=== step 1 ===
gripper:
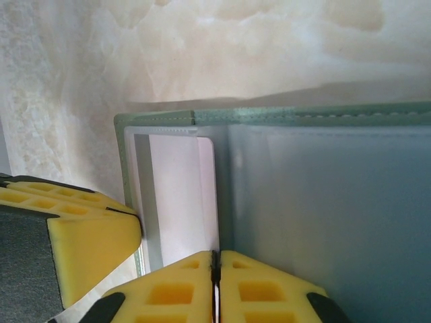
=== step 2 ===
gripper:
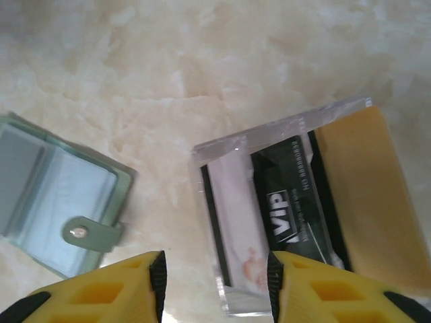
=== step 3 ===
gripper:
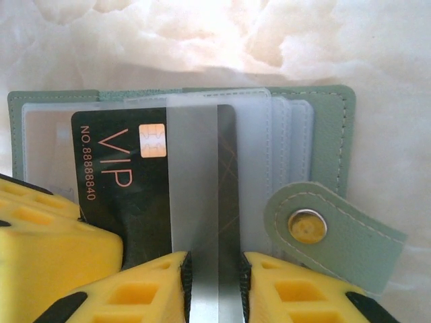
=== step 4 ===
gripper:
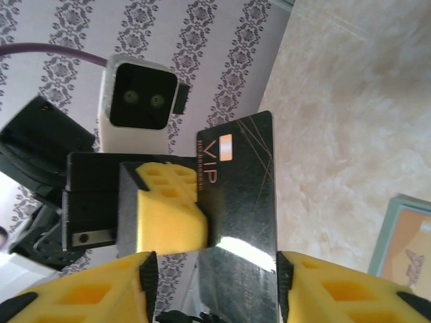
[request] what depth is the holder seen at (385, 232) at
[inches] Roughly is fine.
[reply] 11 inches.
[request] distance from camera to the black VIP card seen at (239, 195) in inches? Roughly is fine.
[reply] 4 inches.
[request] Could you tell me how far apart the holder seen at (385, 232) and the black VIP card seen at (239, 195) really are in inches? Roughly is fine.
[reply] 9 inches.
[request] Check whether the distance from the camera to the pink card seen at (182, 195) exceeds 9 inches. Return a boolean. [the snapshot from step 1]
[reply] False
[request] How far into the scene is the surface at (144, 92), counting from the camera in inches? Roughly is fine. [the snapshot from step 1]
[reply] 5 inches.
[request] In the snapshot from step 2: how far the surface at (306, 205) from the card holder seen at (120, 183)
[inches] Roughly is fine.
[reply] 6 inches.
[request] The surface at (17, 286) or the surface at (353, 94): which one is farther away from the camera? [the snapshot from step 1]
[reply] The surface at (17, 286).
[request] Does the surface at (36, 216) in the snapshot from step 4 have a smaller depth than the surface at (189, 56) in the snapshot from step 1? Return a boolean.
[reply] False
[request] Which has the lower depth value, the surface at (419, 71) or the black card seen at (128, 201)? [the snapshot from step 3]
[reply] The surface at (419, 71).
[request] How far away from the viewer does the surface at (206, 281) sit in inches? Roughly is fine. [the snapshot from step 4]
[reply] 5 inches.
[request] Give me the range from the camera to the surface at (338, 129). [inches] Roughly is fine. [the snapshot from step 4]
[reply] 15 inches.
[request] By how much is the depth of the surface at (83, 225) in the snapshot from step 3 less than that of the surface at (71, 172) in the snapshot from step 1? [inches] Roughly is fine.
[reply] 6 inches.
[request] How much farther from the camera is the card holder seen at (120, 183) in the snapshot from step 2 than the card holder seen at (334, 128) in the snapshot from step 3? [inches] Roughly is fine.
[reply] 5 inches.
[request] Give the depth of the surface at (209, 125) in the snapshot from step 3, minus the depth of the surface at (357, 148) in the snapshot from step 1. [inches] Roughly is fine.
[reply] 1 inch.
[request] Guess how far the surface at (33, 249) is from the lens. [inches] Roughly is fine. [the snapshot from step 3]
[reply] 3 inches.
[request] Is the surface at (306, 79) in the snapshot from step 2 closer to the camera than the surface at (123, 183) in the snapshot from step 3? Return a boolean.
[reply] False
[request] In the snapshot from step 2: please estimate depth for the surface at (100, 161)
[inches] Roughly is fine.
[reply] 9 inches.
